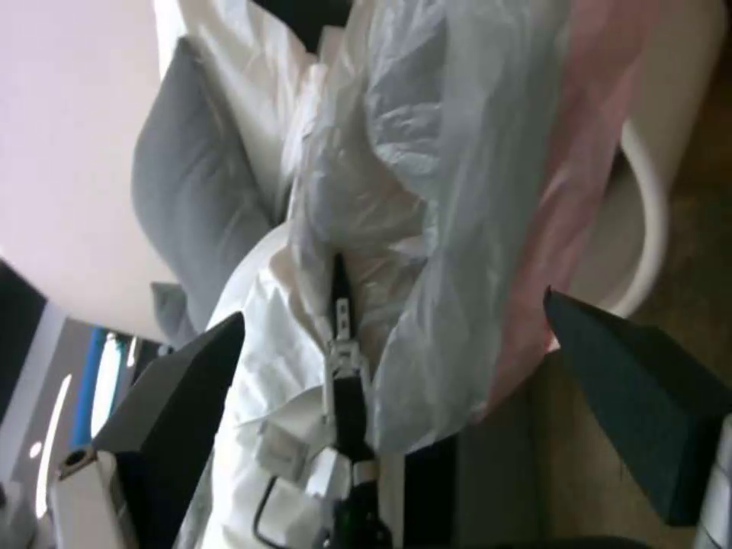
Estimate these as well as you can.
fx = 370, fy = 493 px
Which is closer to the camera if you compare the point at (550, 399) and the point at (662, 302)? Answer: The point at (662, 302)
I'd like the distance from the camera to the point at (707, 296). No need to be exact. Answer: About 0.50 meters
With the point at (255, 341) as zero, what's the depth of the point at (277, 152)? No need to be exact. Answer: About 0.29 meters
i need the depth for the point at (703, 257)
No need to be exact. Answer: About 0.51 meters
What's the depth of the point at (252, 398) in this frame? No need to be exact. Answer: About 0.44 meters
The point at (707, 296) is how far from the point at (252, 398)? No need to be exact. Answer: About 0.61 meters
